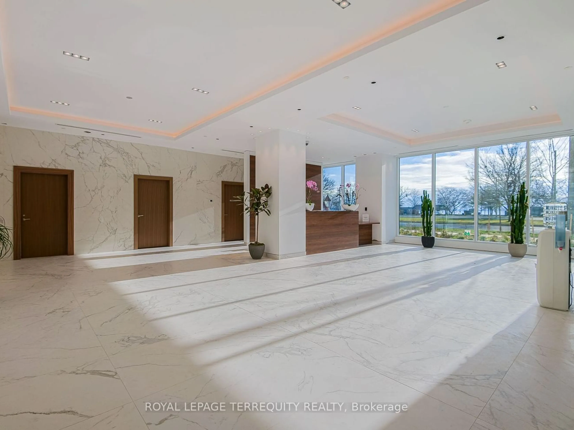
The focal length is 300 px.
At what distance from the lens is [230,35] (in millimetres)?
3409

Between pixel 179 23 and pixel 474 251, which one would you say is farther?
pixel 474 251

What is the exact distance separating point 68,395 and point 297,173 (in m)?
5.94

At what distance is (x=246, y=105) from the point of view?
5.29 metres

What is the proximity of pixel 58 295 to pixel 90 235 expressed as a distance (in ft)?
13.6

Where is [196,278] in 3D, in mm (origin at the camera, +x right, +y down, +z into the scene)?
(-1476, 1036, 4899)

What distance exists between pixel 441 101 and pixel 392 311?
4.13 metres

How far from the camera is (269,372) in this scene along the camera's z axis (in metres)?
2.11

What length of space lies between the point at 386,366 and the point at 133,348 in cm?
199

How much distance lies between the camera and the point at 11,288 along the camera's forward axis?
13.6 ft

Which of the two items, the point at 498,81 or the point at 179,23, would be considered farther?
the point at 498,81

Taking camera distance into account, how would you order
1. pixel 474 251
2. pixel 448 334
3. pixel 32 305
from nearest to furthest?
pixel 448 334 < pixel 32 305 < pixel 474 251

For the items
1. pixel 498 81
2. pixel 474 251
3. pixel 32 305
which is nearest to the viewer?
pixel 32 305

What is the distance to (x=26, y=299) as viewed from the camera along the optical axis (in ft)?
12.0

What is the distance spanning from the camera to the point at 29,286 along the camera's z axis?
4.26 meters

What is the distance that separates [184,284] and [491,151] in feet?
28.1

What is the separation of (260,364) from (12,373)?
1.71 metres

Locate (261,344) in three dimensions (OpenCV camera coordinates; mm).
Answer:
(-217, 1092, 2546)

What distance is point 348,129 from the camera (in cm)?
690

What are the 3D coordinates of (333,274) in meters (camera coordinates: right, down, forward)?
(0.80, 1.03, 5.29)

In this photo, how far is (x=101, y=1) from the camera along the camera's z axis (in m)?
2.83

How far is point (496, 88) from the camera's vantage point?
496 cm
